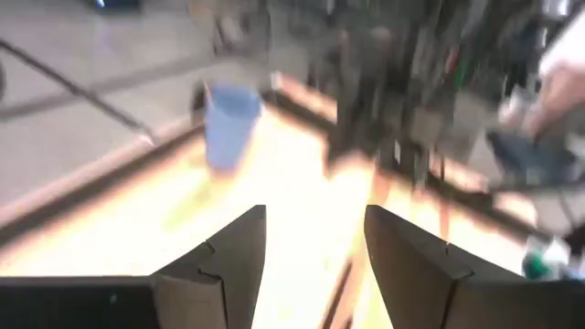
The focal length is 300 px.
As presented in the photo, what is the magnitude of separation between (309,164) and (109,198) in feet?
1.128

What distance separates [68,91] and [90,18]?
4.423 feet

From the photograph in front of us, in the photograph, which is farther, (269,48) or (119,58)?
(269,48)

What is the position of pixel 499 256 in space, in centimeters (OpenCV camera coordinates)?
(39.1, 17.0, 55.9)

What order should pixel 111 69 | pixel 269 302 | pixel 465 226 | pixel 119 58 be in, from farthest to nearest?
pixel 119 58
pixel 111 69
pixel 465 226
pixel 269 302

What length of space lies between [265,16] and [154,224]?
10.278 ft

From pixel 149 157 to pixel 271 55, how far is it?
3294 mm

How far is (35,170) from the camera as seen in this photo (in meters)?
1.342

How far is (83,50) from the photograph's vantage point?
88.88 inches

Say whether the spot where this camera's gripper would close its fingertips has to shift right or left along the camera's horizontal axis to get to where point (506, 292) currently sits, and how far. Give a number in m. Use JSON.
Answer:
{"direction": "right", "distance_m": 0.024}

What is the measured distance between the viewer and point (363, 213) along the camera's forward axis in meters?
0.527

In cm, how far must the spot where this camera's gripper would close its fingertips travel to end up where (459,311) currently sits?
5.7

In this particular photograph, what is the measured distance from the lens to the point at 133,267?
32.8 centimetres

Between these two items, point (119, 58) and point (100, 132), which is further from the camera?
point (119, 58)

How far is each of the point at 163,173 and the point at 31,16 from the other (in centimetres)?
300.7

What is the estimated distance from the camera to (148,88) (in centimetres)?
215.0

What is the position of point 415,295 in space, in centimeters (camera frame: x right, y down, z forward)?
(3.0, 3.2, 7.3)

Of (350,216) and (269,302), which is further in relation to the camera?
(350,216)

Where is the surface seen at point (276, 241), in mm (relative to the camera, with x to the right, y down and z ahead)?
(-25, 105, 420)

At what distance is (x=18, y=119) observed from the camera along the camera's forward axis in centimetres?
154.0

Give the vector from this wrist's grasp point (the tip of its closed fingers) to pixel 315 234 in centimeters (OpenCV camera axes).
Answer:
(2.3, 8.4, 34.5)

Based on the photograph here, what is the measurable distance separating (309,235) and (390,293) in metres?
0.370

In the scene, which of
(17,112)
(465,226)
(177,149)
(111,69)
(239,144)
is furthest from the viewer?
(111,69)

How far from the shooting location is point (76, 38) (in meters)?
2.365

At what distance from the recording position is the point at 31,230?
1.044 feet

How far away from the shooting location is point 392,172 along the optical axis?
0.669 metres

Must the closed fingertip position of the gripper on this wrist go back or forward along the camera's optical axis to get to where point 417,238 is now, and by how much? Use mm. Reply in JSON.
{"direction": "back", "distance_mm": 31}
